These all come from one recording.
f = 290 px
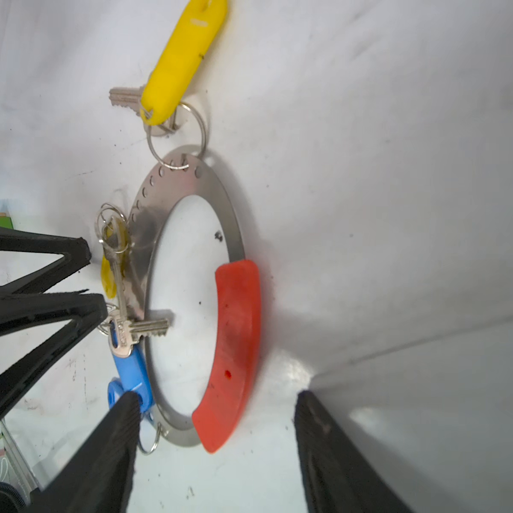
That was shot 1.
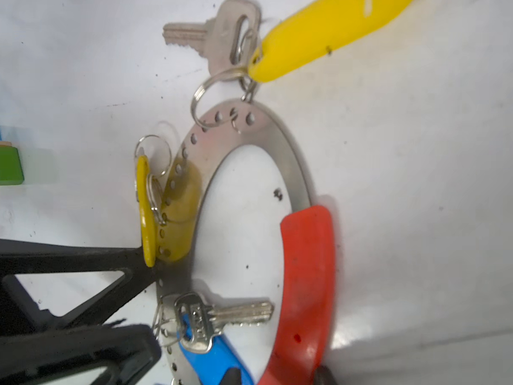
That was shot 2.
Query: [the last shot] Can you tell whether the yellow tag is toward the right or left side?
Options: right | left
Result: right
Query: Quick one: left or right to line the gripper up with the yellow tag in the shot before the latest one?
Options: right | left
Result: left
